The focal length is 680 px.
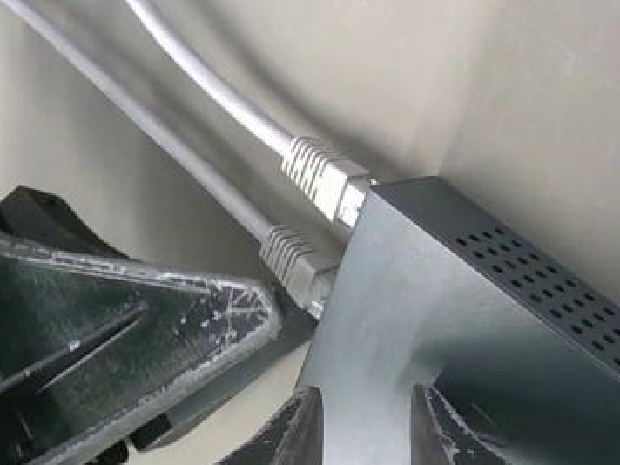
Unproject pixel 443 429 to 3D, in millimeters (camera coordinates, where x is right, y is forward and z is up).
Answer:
(22, 109, -33)

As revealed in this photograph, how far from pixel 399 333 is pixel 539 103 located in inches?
2.23

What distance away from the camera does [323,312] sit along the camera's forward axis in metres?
0.166

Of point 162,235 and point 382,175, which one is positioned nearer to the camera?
point 382,175

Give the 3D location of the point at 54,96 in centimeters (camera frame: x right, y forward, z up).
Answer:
(-10.5, 30.2, 5.5)

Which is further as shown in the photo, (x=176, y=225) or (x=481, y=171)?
(x=176, y=225)

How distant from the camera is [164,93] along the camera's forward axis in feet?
0.795

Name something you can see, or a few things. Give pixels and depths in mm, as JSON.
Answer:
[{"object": "switch", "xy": [523, 345], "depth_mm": 125}]

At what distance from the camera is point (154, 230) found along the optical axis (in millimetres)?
262

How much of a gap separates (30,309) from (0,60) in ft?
0.634

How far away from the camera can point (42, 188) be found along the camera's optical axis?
32.9 centimetres

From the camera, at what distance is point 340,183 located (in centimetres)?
16.5

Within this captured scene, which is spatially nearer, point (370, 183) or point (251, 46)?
point (370, 183)

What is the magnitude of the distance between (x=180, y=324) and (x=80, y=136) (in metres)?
0.147

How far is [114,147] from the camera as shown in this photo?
274 mm

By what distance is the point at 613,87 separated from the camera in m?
0.129

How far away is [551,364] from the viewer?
4.77 inches

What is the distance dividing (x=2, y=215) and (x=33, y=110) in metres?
0.098
